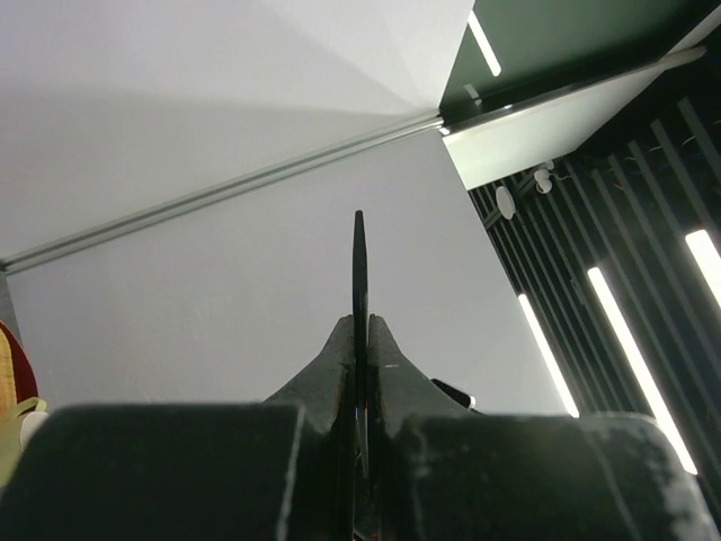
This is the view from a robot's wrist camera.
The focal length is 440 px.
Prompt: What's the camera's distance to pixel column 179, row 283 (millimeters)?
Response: Estimated at 891 mm.

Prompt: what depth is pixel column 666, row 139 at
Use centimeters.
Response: Around 203.4 cm.

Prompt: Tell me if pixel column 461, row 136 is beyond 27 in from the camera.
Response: yes

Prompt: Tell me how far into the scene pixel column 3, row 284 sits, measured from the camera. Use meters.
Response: Close to 0.835 m.

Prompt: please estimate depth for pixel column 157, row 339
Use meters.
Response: That's 0.864 m.

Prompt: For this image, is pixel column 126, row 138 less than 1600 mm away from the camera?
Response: yes

